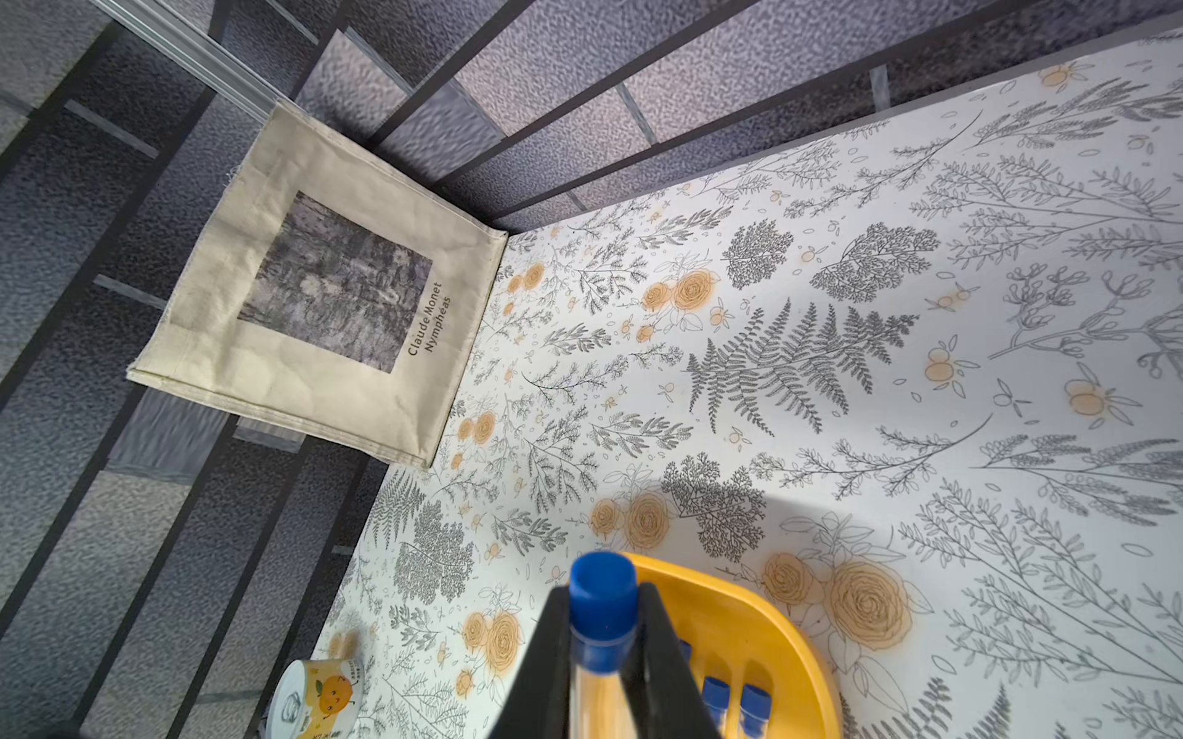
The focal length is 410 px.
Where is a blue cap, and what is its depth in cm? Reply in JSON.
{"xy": [601, 586], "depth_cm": 8.4}
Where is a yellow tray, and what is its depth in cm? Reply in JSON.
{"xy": [749, 648], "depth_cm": 24.5}
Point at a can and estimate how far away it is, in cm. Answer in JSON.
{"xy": [318, 694], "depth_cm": 43.0}
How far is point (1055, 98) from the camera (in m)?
0.259
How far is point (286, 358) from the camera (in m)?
0.488
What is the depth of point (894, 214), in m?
0.293
